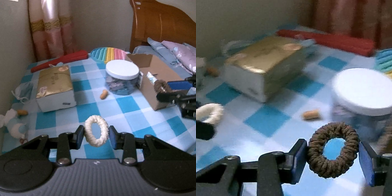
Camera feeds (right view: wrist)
depth reading for the white-lidded jar seen at (366,95) = 10.2 inches.
camera depth of pixel (309,150) = 5.7 inches.
pixel (289,145) z distance from camera = 11.0 inches.
more distant: pixel (269,126) or pixel (208,78) = Pixel (208,78).
pixel (357,175) z-depth = 9.5 inches.
closer to camera (pixel (228,72) vs pixel (225,144)) = Pixel (225,144).
